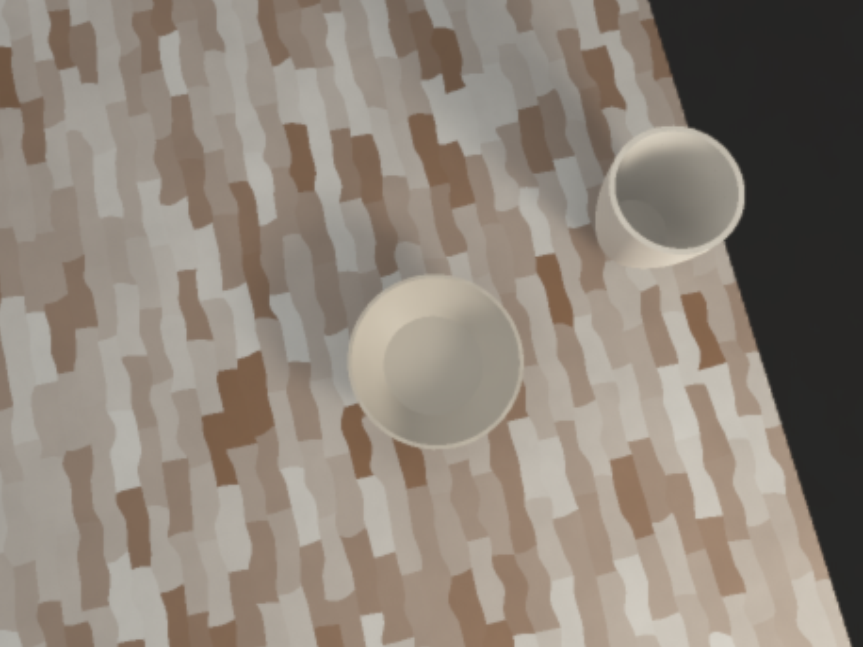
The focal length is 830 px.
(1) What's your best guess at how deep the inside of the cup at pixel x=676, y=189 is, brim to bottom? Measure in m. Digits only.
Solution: 0.088
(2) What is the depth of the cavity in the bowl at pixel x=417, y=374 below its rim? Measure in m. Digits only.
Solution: 0.026
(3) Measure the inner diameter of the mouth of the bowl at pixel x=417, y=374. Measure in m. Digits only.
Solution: 0.109
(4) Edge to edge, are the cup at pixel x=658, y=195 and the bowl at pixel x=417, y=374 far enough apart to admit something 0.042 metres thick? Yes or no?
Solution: Yes
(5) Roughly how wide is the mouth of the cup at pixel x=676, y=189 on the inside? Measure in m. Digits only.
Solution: 0.074
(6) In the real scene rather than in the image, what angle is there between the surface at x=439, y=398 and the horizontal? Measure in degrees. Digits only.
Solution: 0
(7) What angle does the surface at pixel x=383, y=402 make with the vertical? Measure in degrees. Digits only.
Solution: 41
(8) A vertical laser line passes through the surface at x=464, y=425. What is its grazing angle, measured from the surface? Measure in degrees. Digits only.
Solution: 39
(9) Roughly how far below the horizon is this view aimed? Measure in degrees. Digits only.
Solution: 79
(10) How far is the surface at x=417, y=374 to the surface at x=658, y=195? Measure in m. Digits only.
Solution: 0.210
